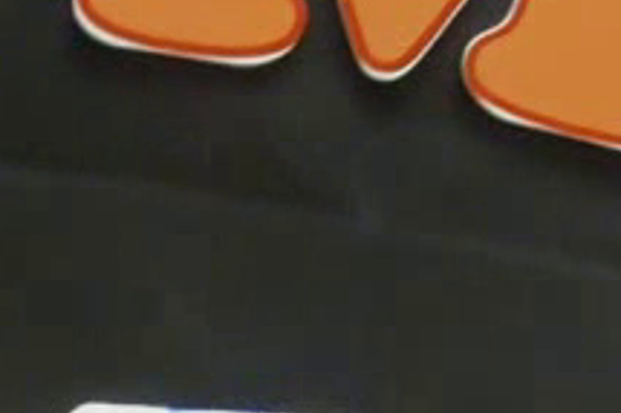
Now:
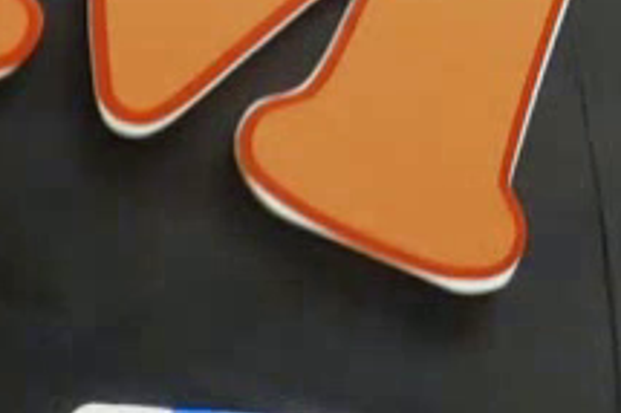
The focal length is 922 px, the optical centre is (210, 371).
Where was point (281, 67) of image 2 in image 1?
[487, 9]
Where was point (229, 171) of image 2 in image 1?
[461, 93]
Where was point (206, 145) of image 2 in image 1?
[441, 76]
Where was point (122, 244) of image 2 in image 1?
[390, 157]
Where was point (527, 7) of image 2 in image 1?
out of view
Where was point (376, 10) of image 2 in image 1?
out of view
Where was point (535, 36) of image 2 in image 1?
out of view
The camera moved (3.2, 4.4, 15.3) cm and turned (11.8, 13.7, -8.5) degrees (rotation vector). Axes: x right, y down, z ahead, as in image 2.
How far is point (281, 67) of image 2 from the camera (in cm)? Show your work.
In image 1: (487, 9)
Lens distortion: too large to triangulate
Depth ≈ 41.4 cm
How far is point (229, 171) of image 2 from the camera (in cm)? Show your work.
In image 1: (461, 93)
Lens distortion: too large to triangulate
Depth ≈ 42.4 cm
